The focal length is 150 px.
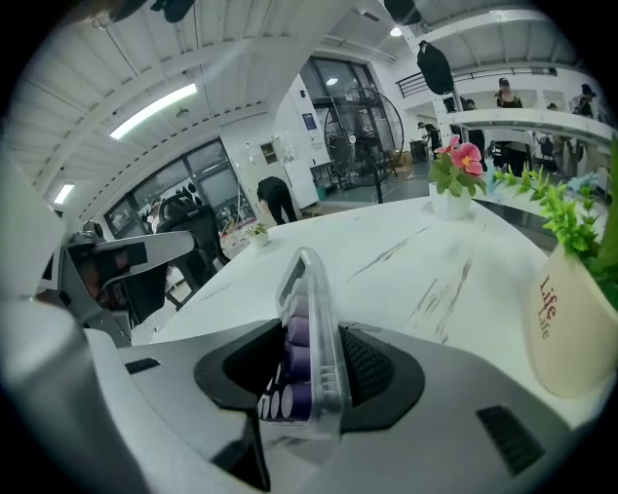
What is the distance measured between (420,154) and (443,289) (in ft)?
21.67

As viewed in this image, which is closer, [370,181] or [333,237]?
[333,237]

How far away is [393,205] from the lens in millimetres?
364

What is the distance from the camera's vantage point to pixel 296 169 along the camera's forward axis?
2.90 metres

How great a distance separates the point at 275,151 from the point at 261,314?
3273 millimetres

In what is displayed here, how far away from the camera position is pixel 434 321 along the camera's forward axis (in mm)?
107

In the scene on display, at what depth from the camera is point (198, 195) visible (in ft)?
9.15

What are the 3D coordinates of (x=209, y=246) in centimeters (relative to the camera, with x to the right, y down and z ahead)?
(-73.0, -1.0, 95.9)

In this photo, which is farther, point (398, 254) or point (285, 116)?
point (285, 116)

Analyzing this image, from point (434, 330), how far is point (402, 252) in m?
0.13

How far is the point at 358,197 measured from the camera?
248.4 centimetres

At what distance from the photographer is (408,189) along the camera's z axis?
77.80 inches

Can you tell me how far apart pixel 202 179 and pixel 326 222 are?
144.33 inches

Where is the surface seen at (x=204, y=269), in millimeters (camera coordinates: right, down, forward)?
(-724, 152, 888)

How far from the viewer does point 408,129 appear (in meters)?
4.33

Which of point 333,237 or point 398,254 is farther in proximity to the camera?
point 333,237

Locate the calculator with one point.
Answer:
[309,290]

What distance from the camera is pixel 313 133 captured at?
3162 millimetres
